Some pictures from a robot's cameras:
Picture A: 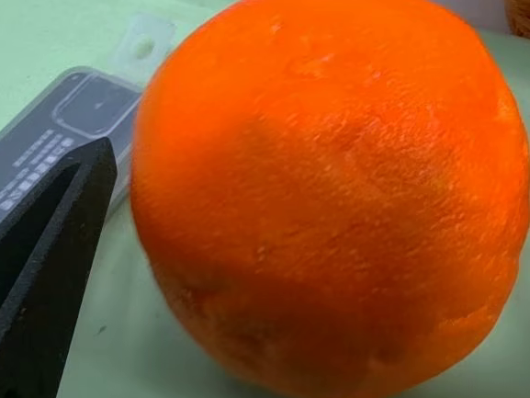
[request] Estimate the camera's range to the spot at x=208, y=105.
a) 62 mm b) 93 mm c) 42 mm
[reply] b)
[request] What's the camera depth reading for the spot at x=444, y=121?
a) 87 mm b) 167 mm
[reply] a)
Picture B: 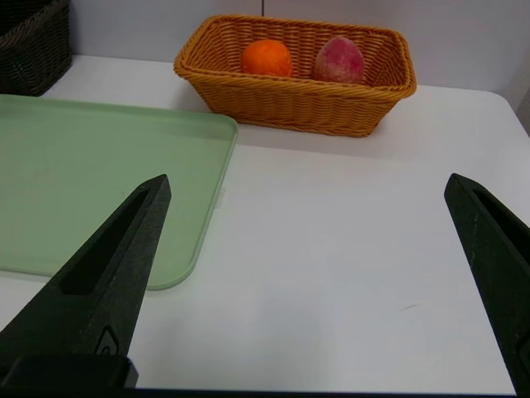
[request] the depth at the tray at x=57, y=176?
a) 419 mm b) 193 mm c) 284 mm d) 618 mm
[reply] a)
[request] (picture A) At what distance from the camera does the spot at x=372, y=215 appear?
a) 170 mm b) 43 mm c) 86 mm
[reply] c)
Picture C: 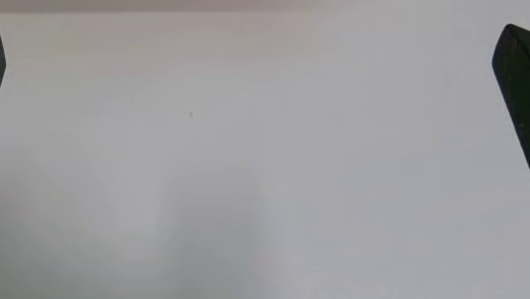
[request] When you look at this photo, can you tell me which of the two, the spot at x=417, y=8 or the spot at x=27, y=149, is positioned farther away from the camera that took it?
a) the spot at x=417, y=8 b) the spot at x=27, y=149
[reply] a)
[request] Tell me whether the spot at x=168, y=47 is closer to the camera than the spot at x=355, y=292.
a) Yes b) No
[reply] b)
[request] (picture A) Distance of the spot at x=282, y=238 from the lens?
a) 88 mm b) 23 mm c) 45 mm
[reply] a)
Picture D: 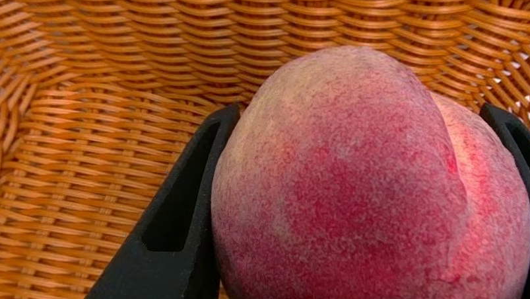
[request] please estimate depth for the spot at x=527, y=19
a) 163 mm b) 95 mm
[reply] a)
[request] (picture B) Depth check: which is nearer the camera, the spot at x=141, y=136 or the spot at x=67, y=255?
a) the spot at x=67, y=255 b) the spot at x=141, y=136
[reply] a)
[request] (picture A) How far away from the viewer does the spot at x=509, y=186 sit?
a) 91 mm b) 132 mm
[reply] a)
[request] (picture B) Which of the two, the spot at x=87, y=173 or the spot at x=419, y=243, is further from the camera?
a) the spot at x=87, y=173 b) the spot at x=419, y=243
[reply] a)
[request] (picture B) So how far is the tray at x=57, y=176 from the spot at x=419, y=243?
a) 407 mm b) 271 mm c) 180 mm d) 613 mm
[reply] a)
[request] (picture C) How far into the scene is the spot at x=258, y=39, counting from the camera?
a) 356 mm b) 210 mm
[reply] a)
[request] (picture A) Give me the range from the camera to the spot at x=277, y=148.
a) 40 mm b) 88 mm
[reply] b)
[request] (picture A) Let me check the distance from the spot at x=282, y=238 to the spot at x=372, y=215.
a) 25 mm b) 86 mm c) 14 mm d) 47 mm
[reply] c)
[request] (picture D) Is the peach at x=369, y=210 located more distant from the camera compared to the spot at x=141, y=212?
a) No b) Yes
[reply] a)
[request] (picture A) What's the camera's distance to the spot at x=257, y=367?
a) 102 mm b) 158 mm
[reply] a)
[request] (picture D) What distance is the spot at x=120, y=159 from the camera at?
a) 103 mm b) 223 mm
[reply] b)
